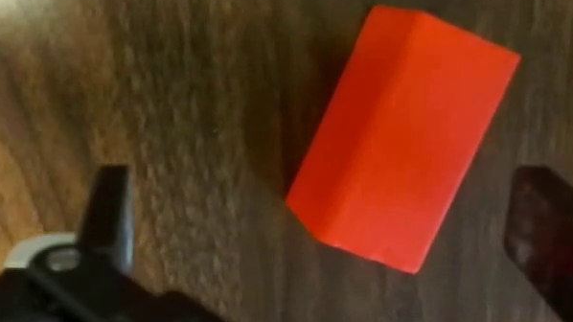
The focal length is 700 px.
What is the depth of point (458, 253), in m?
0.211
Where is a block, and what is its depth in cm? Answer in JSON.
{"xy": [425, 76], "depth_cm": 16.5}
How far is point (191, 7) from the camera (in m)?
0.188
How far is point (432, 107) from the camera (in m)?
0.167
